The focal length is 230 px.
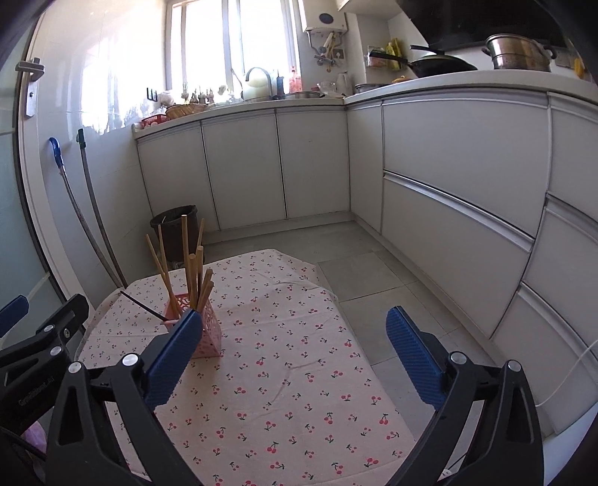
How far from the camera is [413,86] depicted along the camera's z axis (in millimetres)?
544

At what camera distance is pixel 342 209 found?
1.412 meters

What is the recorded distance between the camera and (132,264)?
0.899 meters

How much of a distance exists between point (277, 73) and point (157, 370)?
1.864 metres

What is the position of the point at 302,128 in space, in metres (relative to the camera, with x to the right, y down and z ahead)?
(0.039, -0.647, 1.140)

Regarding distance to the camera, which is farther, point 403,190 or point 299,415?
point 403,190

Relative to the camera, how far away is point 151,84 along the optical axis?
106.6 cm

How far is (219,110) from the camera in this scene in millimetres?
1003

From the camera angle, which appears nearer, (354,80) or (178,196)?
(178,196)

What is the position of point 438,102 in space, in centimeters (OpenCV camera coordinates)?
(43.4, -44.0, 49.4)

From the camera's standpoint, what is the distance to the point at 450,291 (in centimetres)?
63.6

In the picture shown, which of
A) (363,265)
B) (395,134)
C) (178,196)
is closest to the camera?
(395,134)

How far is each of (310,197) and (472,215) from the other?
0.955 m

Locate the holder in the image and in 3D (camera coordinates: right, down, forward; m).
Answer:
[209, 337], at (-0.138, 0.146, 0.336)

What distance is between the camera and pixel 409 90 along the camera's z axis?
1.884 feet

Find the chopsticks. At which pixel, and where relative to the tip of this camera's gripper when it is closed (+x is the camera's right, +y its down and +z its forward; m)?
(193, 273), offset (-0.129, -0.004, 0.138)

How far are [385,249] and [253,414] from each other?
1.048 metres

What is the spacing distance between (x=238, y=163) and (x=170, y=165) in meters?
0.390

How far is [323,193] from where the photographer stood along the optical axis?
52.79 inches
